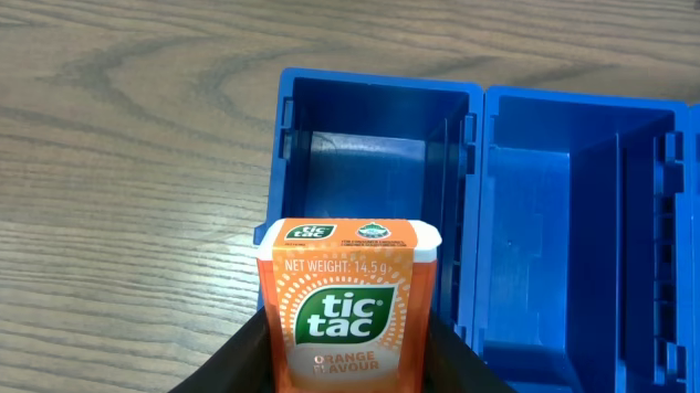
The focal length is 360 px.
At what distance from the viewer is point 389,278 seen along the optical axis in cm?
7.2

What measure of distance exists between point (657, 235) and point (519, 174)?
87 millimetres

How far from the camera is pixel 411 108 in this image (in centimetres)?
19.9

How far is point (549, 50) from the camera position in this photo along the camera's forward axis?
10.49 inches

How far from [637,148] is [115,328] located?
0.34m

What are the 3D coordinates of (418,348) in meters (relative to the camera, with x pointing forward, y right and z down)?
(0.076, 0.014, 0.032)

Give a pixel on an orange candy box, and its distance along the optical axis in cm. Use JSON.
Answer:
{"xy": [351, 308], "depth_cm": 7.4}

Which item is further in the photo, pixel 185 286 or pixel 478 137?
pixel 185 286

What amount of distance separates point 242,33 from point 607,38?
271 millimetres

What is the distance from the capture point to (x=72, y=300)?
23.9 centimetres

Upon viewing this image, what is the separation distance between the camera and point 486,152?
0.17 meters

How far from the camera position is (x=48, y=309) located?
238 mm

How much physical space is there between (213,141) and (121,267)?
0.11 m

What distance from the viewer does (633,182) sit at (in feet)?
0.65

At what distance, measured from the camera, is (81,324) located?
23.8cm

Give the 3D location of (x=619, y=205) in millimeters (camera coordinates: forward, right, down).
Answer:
(207, 154, 5)

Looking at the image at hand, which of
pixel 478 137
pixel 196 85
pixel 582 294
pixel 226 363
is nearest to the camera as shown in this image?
pixel 226 363

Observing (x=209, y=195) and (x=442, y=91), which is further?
(x=209, y=195)
